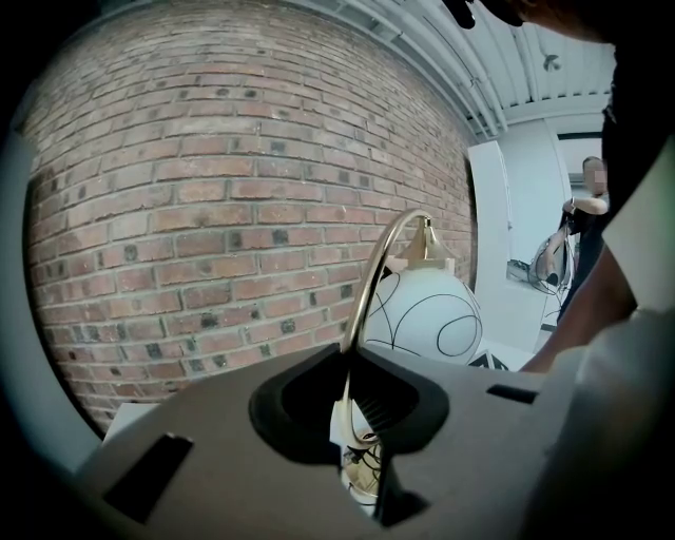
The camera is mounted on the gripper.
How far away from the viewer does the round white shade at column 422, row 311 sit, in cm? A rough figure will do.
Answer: Seen from the camera, the round white shade at column 422, row 311 lies at a depth of 12 cm.
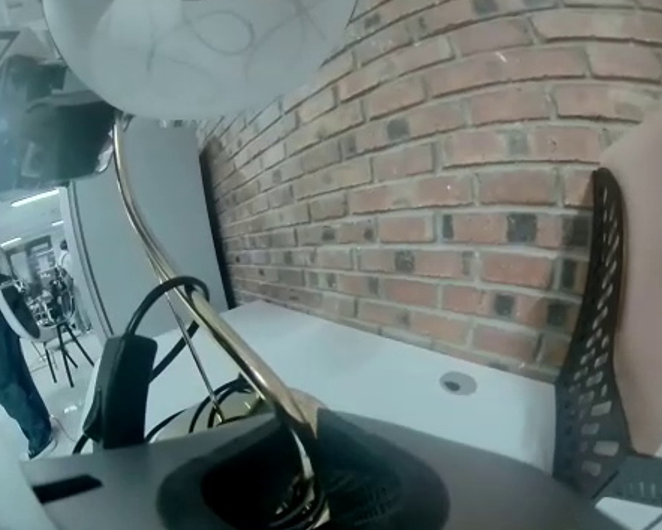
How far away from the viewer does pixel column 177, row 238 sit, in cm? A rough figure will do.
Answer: Seen from the camera, pixel column 177, row 238 lies at a depth of 77 cm.
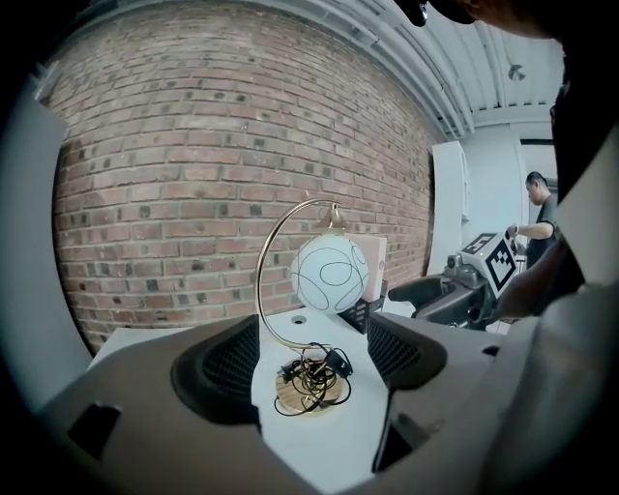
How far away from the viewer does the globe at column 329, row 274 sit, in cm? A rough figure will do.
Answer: Seen from the camera, the globe at column 329, row 274 lies at a depth of 19 cm.
